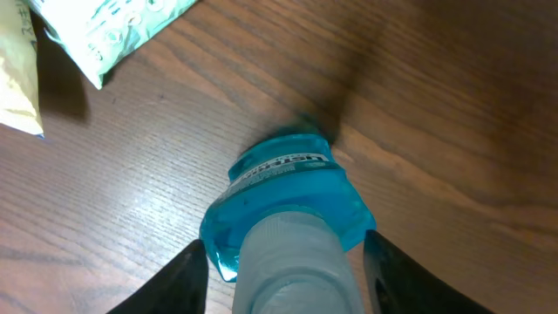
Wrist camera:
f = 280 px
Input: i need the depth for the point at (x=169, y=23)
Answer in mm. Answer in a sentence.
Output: From the viewpoint of this photo, the point at (x=169, y=23) is 209 mm away.
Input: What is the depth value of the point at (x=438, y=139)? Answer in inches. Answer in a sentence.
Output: From where the picture was taken, the point at (x=438, y=139) is about 9.2 in away.
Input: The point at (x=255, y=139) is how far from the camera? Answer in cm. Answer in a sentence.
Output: From the viewpoint of this photo, the point at (x=255, y=139) is 23.0 cm away.
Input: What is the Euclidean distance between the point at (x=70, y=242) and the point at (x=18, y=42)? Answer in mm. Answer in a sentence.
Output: From the point at (x=70, y=242) to the point at (x=18, y=42) it is 163 mm.
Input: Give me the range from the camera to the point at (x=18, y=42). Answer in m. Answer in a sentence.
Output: The camera sees the point at (x=18, y=42) at a depth of 0.184 m.
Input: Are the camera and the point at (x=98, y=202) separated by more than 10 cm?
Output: yes
